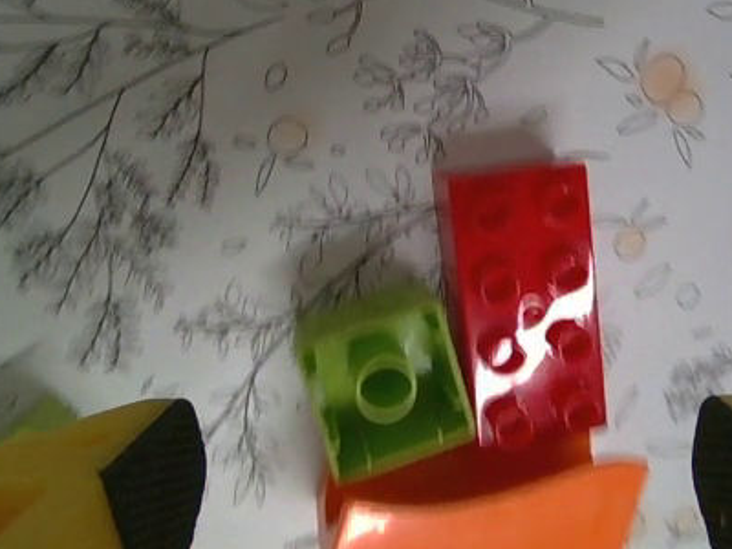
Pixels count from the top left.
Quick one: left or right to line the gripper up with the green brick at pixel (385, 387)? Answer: left
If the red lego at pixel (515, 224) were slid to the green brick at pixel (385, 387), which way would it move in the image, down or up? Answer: down
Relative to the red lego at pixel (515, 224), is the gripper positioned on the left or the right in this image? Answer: left
